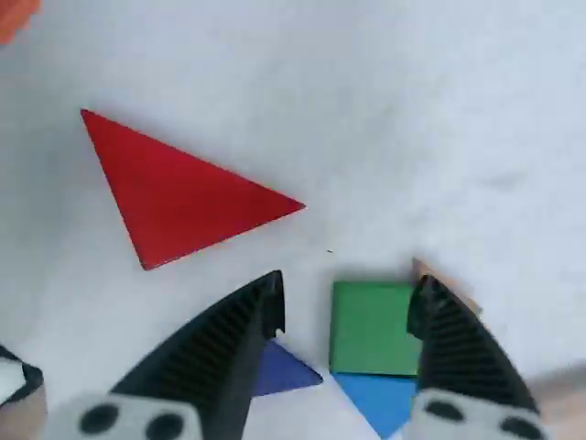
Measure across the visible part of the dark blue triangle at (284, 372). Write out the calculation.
Physical size ≈ 2.0 cm
Edges: (279, 345), (288, 391)
Size in pixels = √((288 − 279)² + (391 − 345)²) = 47 px
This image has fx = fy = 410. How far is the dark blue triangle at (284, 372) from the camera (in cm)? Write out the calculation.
Depth = focal length × physical size ÷ size in pixels = 410 × 2.0 ÷ 47 = 17.4 cm
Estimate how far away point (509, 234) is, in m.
0.18
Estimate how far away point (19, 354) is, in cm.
16.3
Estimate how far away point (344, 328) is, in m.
0.17
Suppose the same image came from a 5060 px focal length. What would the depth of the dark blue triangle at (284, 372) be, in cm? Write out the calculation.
Depth = focal length × physical size ÷ size in pixels = 5060 × 2.0 ÷ 47 = 215.3 cm
